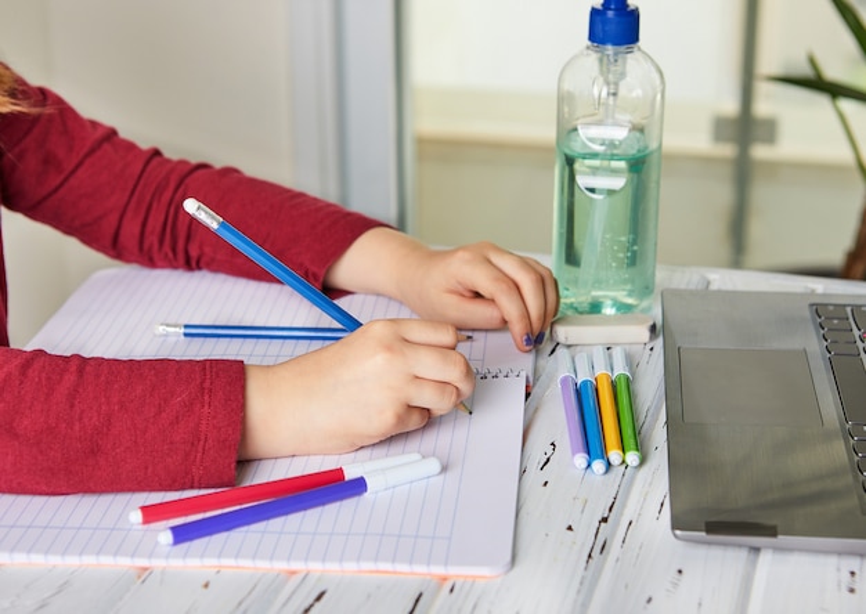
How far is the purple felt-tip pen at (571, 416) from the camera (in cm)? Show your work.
Edge pixels: (561, 347), (582, 470)
Actual size across the view ≈ 7.8 cm
Size in the image = √((582 − 561)² + (470 − 347)²) = 125 px
Focal length ≈ 1210 px
Distance from the camera = focal length × actual size ÷ size in the image = 1210 × 7.8 ÷ 125 = 75.5 cm
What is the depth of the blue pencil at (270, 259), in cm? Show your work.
Edge pixels: (184, 201), (357, 328)
Actual size across the view ≈ 14.0 cm
Size in the image = √((357 − 184)² + (328 − 201)²) = 215 px
Distance from the camera = focal length × actual size ÷ size in the image = 1210 × 14.0 ÷ 215 = 78.8 cm
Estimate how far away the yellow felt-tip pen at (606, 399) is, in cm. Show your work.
Edge pixels: (598, 346), (617, 466)
Actual size across the view ≈ 7.6 cm
Size in the image = √((617 − 598)² + (466 − 346)²) = 121 px
Distance from the camera = focal length × actual size ÷ size in the image = 1210 × 7.6 ÷ 121 = 76.0 cm
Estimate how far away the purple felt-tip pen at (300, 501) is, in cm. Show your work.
Edge pixels: (157, 539), (442, 463)
Actual size across the view ≈ 16.2 cm
Size in the image = √((442 − 157)² + (539 − 463)²) = 295 px
Distance from the camera = focal length × actual size ÷ size in the image = 1210 × 16.2 ÷ 295 = 66.4 cm
